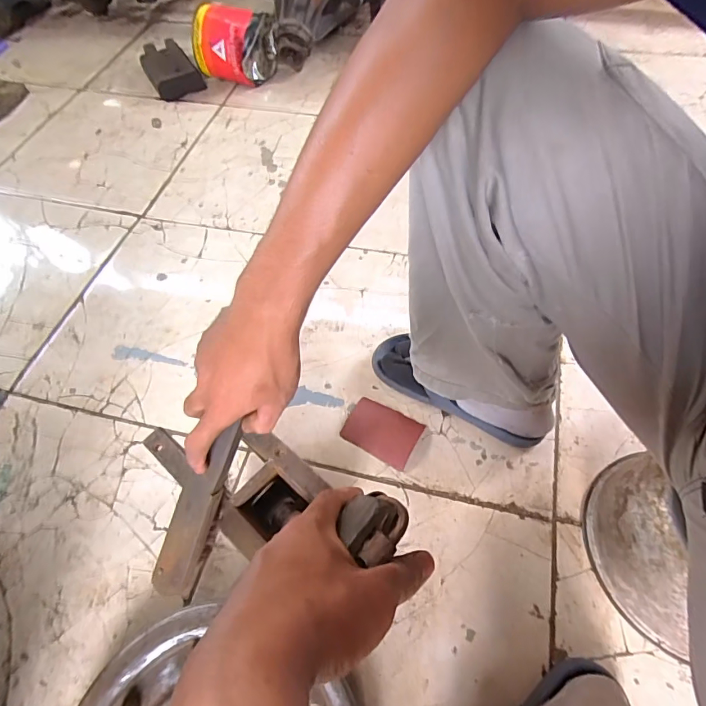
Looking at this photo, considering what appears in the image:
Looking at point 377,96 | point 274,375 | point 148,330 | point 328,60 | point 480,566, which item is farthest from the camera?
point 328,60

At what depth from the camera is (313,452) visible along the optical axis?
2.008ft

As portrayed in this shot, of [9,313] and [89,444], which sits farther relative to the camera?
[9,313]

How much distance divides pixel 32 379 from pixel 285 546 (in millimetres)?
664

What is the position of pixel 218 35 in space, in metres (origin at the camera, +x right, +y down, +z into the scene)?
(-0.307, -0.725, 0.999)

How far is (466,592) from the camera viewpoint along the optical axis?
51.2cm

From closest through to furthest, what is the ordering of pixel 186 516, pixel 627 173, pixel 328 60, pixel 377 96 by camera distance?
pixel 377 96 < pixel 627 173 < pixel 186 516 < pixel 328 60

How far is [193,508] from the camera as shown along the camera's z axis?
0.400 metres

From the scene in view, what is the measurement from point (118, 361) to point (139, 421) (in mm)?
115

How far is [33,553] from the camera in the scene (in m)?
0.571

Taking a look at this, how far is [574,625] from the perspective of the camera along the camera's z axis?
1.601ft

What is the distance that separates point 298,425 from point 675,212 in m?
0.495

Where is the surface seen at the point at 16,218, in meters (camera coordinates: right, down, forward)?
(-0.671, -0.268, 0.889)

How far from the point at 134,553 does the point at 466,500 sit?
42.2 centimetres

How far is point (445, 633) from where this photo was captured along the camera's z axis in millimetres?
490

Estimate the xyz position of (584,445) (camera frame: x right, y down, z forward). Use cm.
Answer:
(31.2, 12.4, 59.1)

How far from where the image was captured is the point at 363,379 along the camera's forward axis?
26.46 inches

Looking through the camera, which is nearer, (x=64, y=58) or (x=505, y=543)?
(x=505, y=543)

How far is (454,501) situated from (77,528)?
487 millimetres

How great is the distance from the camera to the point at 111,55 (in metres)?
1.191

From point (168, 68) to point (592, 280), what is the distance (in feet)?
3.824

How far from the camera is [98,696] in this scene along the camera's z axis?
45.2 cm

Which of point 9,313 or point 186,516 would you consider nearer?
point 186,516
